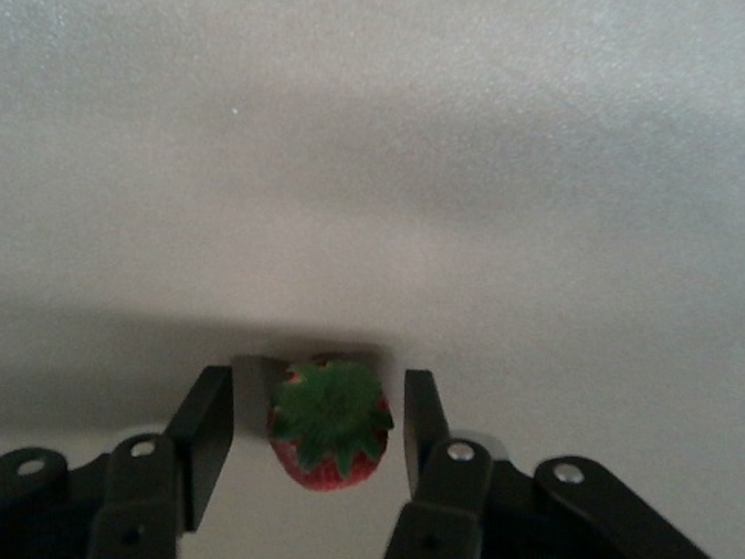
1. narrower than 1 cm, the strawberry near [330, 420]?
Nope.
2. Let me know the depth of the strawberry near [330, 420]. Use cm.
14.4 cm.
